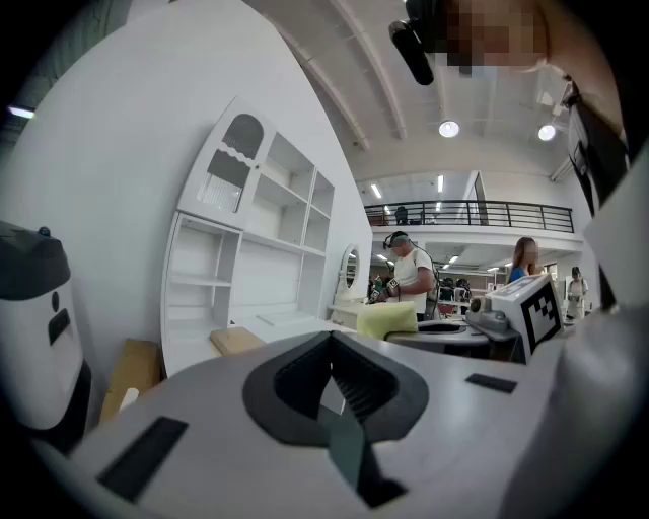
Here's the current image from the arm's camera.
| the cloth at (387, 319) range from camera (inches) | 5.9 |
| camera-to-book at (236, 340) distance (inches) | 20.6 |
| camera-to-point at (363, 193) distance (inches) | 213.2 |
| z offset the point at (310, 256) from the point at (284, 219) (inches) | 8.3 |
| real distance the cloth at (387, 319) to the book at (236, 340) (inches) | 24.6 |
